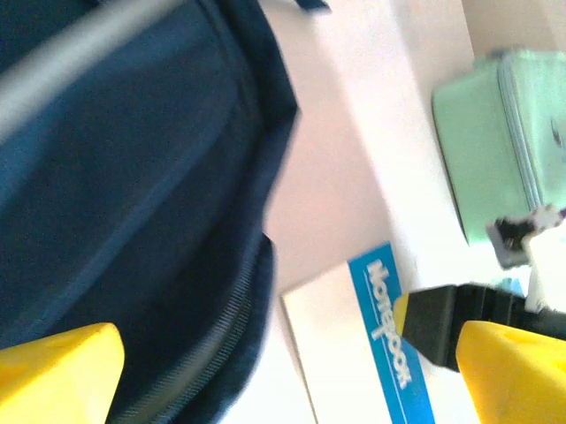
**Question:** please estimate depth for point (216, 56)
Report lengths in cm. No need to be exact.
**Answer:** The depth is 17 centimeters.

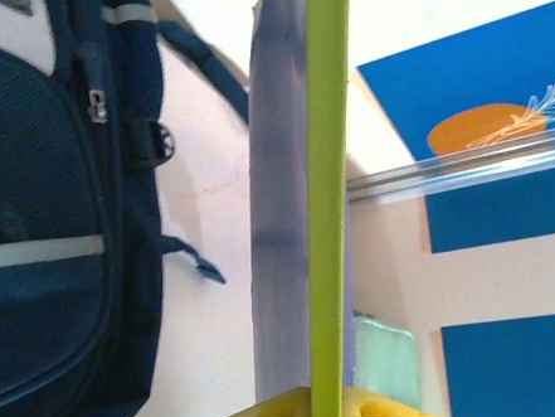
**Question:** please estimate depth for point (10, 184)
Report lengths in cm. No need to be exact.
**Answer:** The depth is 24 centimeters.

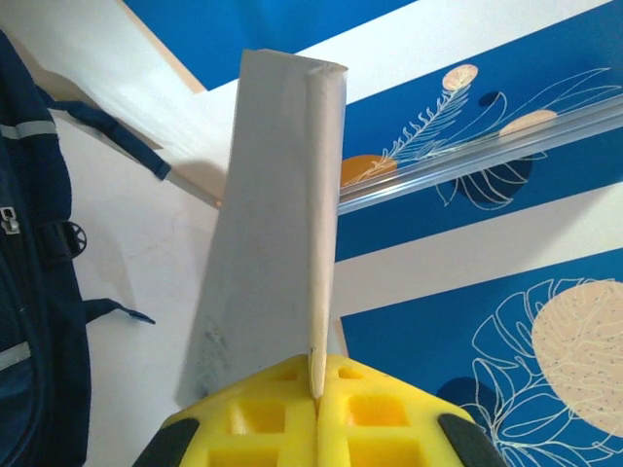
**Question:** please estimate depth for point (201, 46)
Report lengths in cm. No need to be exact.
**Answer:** The depth is 41 centimeters.

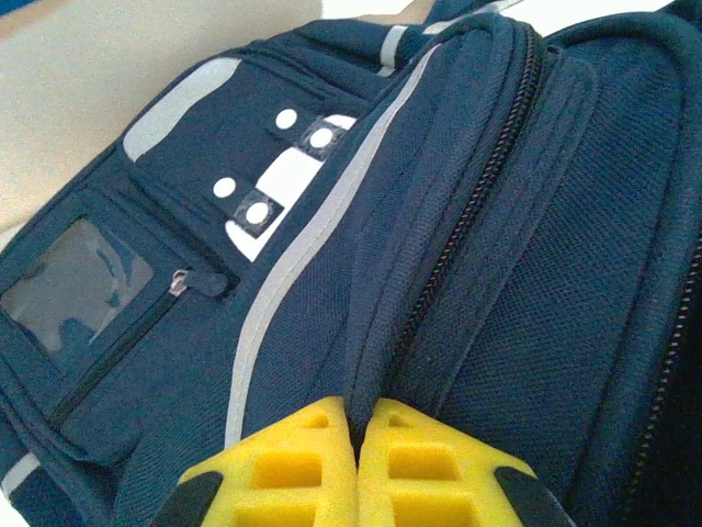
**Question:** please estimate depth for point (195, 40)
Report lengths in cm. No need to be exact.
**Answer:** The depth is 32 centimeters.

